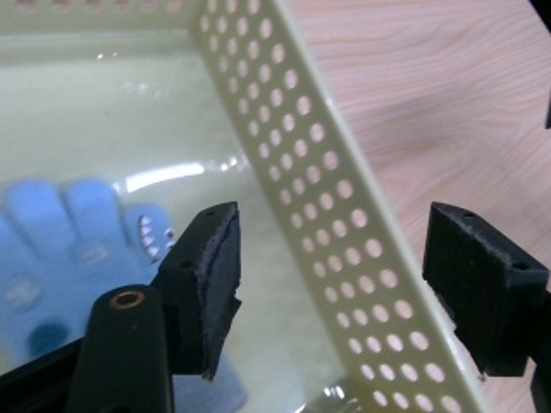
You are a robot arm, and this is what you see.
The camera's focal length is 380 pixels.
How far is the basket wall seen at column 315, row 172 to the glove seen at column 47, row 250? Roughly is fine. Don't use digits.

Twelve centimetres.

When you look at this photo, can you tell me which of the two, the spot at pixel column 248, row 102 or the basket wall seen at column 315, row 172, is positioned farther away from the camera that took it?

The spot at pixel column 248, row 102.

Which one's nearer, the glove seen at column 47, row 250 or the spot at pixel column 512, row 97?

The glove seen at column 47, row 250.

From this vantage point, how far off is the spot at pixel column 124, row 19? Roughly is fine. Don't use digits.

Twenty-two centimetres.

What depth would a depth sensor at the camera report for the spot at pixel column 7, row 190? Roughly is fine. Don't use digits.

Seventeen centimetres.

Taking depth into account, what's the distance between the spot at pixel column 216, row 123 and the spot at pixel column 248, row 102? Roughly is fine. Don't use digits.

Three centimetres.

